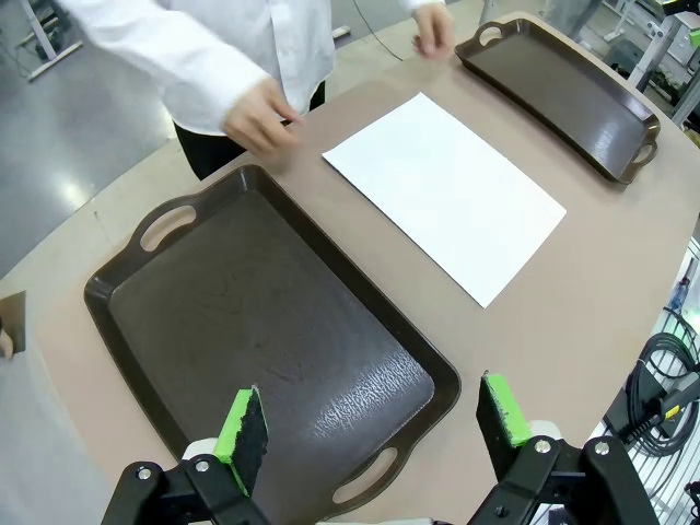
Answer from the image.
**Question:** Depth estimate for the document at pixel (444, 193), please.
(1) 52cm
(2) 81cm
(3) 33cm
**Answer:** (1) 52cm

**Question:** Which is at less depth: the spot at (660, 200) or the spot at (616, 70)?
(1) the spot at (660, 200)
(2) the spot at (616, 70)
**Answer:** (1) the spot at (660, 200)

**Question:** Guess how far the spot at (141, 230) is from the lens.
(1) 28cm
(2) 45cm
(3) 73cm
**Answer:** (2) 45cm

